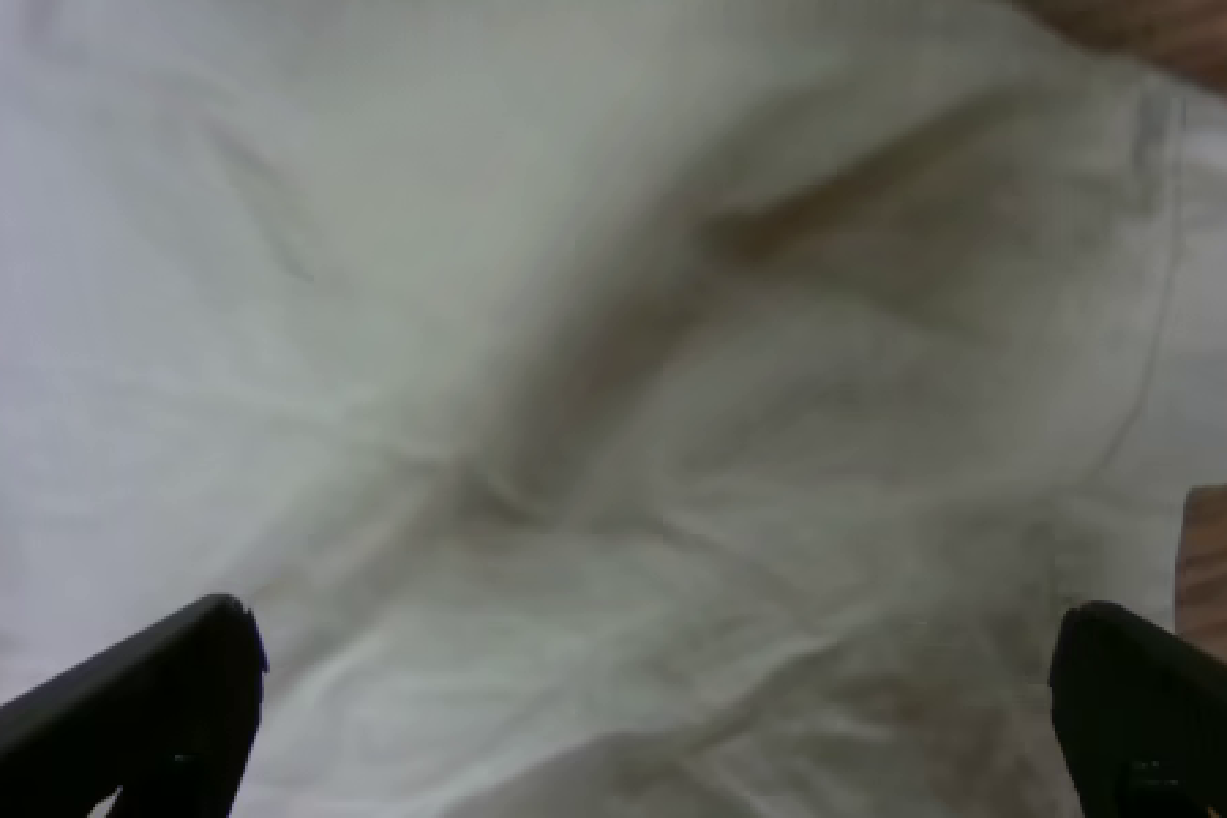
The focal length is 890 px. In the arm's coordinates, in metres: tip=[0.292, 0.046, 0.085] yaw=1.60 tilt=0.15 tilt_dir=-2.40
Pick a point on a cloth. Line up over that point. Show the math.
Cloth: pixel (557, 287)
Going straight down, the gripper lands at: (703, 348)
Gap right in the picture: about -0.031 m
Gap up in the picture: about 0.012 m
Picture right, in the arm's axes = (cos(yaw), sin(yaw)) = (cos(1.60), sin(1.60)) = (-0.029, 1.000)
Picture up, in the arm's axes = (-sin(yaw), cos(yaw)) = (-1.000, -0.029)
Move = gap right * picture right + gap up * picture up = -0.031 * (-0.029, 1.000) + 0.012 * (-1.000, -0.029) = (-0.011, -0.031) m
New position = tip + move = (0.292, 0.046) + (-0.011, -0.031) = (0.281, 0.015) m
Distance to move = sqrt((-0.011)^2 + (-0.031)^2) = 0.033 m
Lined up already (within 0.02 m)? 0.033 >= 0.02, so no
